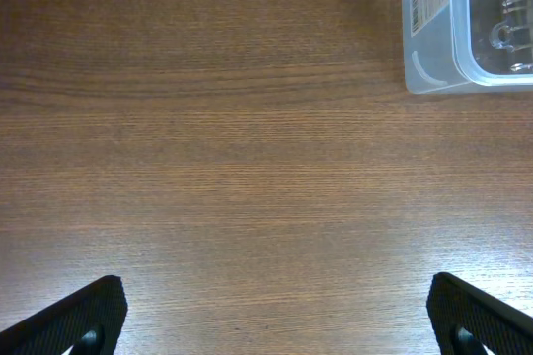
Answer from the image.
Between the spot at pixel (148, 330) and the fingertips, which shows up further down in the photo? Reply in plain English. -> In the photo, the spot at pixel (148, 330) appears further down.
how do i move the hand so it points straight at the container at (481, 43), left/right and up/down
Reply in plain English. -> 6.8 inches to the right and 2.2 inches up to line up with the container.
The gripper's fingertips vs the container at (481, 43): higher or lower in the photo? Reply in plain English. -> In the photo, the gripper's fingertips appear lower than the container at (481, 43).
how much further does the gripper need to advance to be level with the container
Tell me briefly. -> 8.8 inches forward.
